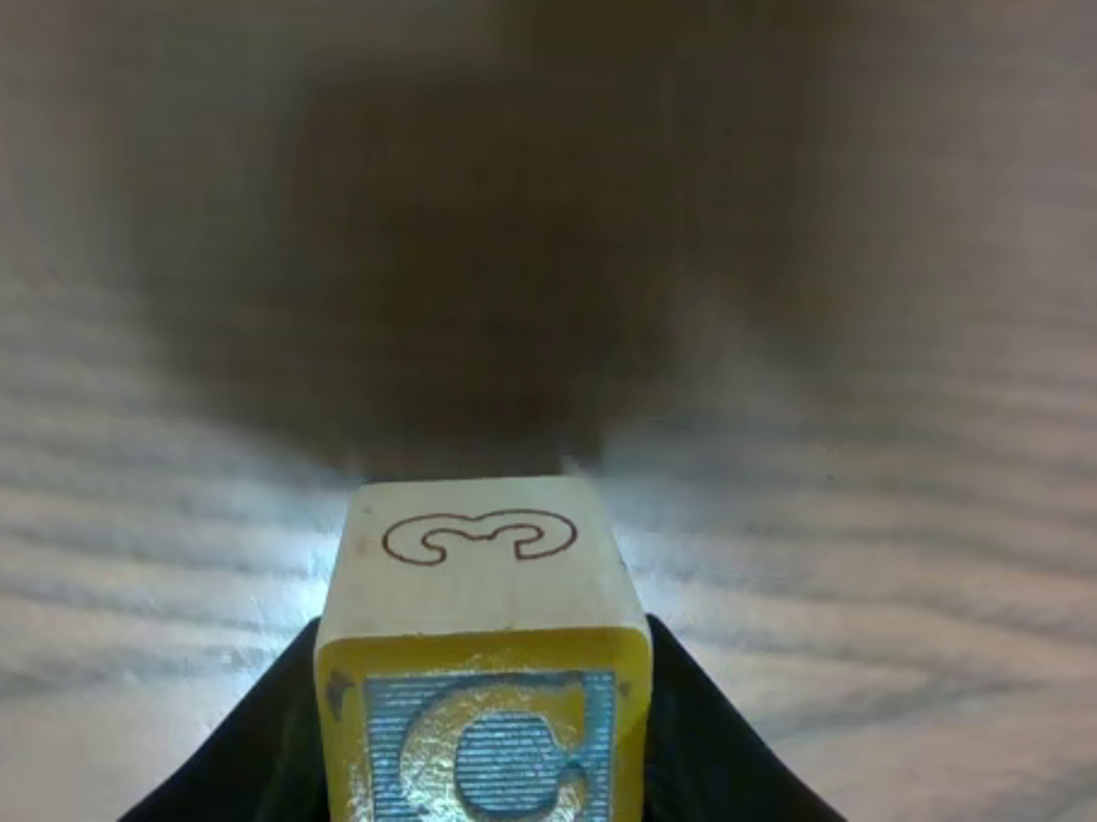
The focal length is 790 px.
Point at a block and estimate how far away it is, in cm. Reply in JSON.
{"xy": [480, 661], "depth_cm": 6.9}
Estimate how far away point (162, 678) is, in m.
0.128
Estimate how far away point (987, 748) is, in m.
0.133
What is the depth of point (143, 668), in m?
0.127
